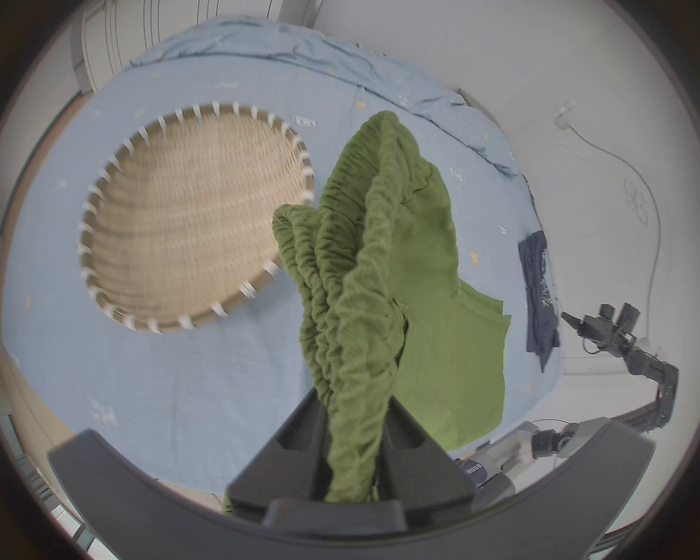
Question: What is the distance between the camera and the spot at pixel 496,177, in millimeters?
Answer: It's 571 mm away.

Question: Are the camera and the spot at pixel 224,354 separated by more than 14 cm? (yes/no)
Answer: yes

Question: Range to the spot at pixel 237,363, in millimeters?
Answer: I'd say 184 mm.

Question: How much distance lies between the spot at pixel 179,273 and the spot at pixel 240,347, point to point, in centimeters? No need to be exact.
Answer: approx 11 cm

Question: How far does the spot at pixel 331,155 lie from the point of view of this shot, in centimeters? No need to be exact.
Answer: Close to 29 cm.

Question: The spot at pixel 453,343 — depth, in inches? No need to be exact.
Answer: That's 10 in.

